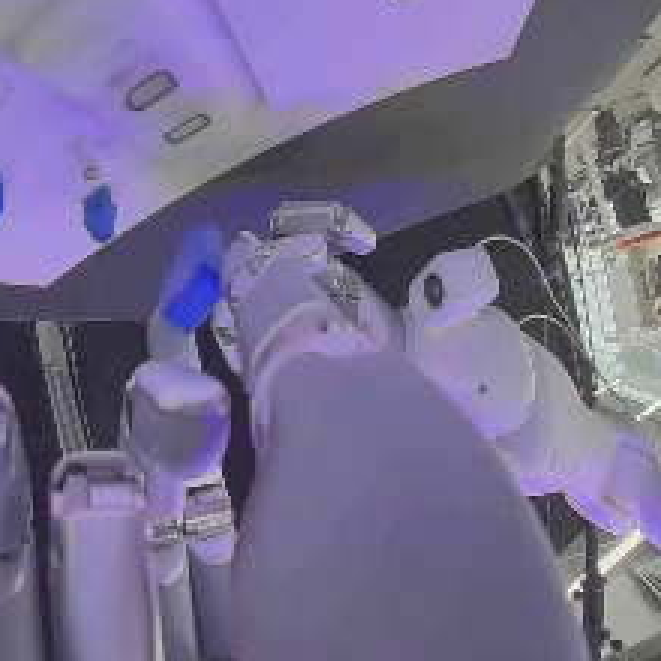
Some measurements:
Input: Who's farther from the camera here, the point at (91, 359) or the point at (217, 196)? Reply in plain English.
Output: The point at (91, 359) is the farther one.
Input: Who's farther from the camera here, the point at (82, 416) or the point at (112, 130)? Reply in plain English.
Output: The point at (82, 416) is the farther one.
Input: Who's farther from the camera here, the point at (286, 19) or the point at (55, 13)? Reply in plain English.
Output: The point at (286, 19) is the farther one.
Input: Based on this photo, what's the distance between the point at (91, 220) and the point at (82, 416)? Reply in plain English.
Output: The distance is about 862 millimetres.
